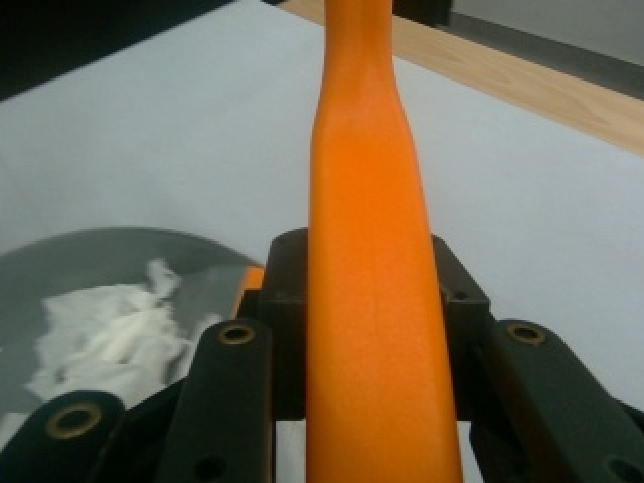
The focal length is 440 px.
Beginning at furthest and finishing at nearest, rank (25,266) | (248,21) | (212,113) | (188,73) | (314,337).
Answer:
(248,21) → (188,73) → (212,113) → (25,266) → (314,337)

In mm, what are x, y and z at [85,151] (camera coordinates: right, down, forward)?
(-169, -64, 308)

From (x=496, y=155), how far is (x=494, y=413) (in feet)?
0.794

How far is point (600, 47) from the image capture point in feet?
4.587

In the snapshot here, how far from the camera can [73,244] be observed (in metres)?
0.235

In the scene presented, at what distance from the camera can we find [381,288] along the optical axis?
7.6 centimetres

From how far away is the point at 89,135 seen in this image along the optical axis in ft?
1.047

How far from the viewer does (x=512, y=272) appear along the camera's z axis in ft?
0.740

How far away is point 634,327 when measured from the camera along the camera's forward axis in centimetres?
20.3

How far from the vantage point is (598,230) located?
239 millimetres

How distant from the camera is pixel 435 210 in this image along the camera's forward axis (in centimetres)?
25.5

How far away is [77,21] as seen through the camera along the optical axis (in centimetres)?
39.8

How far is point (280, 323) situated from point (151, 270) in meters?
0.175

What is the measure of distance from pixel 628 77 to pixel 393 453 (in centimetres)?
170.3

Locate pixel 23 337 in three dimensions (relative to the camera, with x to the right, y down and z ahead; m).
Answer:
(-0.149, 0.048, 0.215)

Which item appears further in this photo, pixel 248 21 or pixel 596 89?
pixel 248 21

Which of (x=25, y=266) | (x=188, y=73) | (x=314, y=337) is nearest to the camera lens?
(x=314, y=337)

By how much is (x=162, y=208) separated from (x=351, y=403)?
231 millimetres

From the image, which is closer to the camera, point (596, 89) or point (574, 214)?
point (574, 214)

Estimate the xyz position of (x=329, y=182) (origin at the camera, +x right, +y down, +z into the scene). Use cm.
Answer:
(0.1, -1.2, 8.8)

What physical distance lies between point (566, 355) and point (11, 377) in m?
0.233

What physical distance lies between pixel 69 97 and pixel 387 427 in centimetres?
39.1

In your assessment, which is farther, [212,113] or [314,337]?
[212,113]
